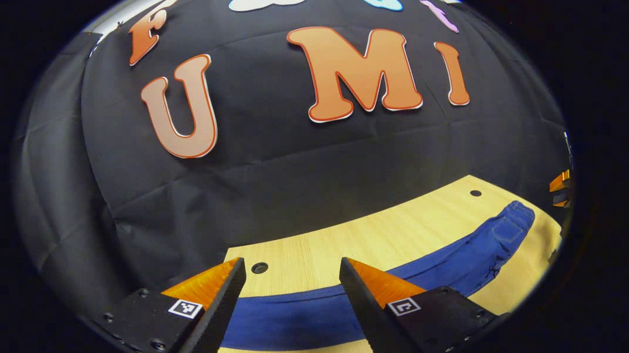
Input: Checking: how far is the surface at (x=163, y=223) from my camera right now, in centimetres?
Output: 45.8
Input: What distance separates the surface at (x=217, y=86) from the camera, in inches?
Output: 14.3
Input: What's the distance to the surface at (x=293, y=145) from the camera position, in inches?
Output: 18.5
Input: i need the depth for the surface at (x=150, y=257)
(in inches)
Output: 16.5
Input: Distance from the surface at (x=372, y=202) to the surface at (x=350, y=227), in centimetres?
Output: 11.9
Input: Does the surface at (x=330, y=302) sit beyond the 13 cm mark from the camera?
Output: Yes.
